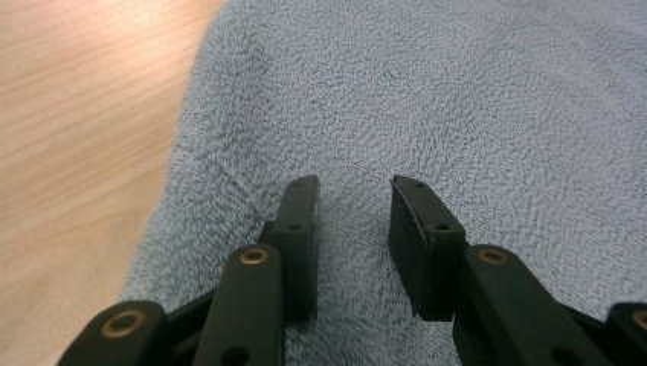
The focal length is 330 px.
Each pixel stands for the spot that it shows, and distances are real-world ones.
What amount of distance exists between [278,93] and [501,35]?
0.466 ft

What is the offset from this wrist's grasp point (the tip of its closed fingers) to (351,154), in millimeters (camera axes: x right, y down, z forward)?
(1, -18, 10)

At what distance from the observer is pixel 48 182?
0.11 meters

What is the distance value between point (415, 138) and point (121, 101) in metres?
0.12

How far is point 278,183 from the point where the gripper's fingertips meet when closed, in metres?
0.03

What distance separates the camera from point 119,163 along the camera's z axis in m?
0.12

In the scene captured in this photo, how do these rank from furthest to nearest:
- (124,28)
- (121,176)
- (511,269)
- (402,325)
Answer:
(124,28)
(121,176)
(402,325)
(511,269)

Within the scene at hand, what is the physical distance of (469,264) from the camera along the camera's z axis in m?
0.07

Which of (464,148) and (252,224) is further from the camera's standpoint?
(464,148)

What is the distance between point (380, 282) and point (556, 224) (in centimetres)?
8.6

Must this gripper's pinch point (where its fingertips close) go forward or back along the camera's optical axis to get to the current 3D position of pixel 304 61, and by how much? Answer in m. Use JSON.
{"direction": "forward", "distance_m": 0.036}

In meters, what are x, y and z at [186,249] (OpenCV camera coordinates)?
(-0.036, 0.018, 0.088)

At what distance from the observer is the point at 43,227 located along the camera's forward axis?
105mm

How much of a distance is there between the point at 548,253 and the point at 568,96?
4.17 inches

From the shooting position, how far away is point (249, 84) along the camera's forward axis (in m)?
0.13

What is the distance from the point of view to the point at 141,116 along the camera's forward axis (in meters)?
0.13

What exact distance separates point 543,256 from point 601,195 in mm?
60

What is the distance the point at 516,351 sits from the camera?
0.05 metres

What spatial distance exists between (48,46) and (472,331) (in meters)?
0.18

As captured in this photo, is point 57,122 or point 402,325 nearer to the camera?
point 402,325

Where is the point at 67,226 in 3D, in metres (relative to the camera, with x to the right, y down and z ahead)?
(-0.083, 0.014, 0.106)

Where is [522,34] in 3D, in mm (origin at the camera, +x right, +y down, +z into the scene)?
(118, -88, 194)

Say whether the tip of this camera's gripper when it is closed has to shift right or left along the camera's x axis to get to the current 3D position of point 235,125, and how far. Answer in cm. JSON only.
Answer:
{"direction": "left", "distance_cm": 3.9}

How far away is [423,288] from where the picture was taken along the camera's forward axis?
77 mm

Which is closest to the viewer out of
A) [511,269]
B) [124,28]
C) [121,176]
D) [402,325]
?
[511,269]

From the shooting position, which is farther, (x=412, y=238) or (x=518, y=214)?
(x=518, y=214)

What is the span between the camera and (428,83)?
16.1 cm
